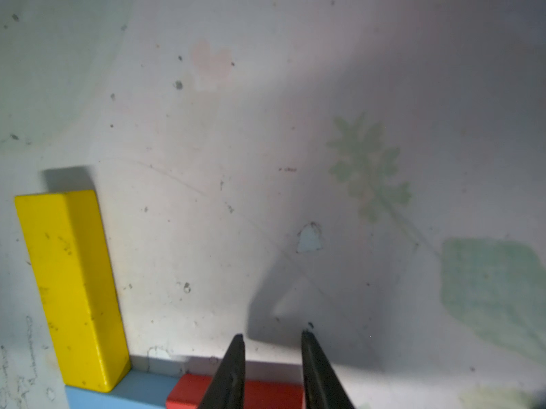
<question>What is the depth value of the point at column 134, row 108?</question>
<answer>Close to 9.2 centimeters.</answer>
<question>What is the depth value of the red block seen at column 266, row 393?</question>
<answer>Close to 9.7 centimeters.</answer>
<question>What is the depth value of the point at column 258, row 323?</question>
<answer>Close to 9.8 centimeters.</answer>
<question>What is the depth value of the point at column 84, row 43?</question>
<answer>Close to 9.3 centimeters.</answer>
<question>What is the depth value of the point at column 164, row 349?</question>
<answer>Close to 10.9 centimeters.</answer>
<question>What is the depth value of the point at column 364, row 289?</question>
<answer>Close to 8.7 centimeters.</answer>
